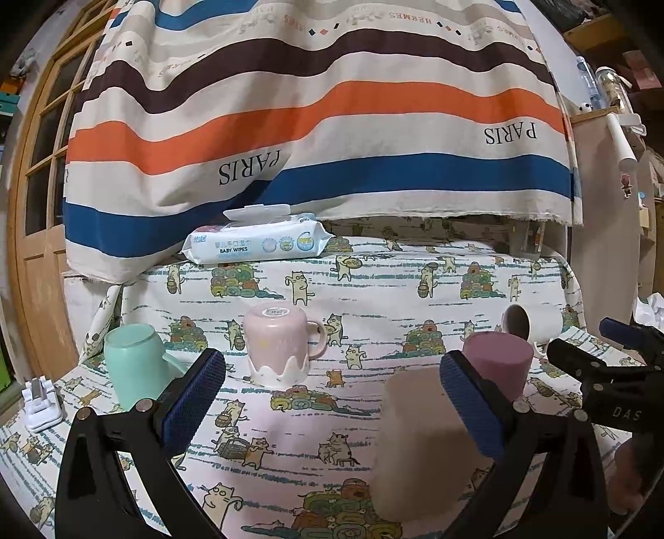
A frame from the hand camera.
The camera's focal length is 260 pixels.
Measured from the camera, the closer of the mint cup at (133, 364) and the hanging striped cloth at (316, 124) is the mint cup.
In camera coordinates, the beige cup at (419, 447) has a depth of 4 in.
The depth of pixel (351, 366) is 14 in.
The z-distance from the camera to pixel (416, 359) is 14 in.
In this photo, of pixel (386, 445) and pixel (383, 187), the more distant one is pixel (383, 187).
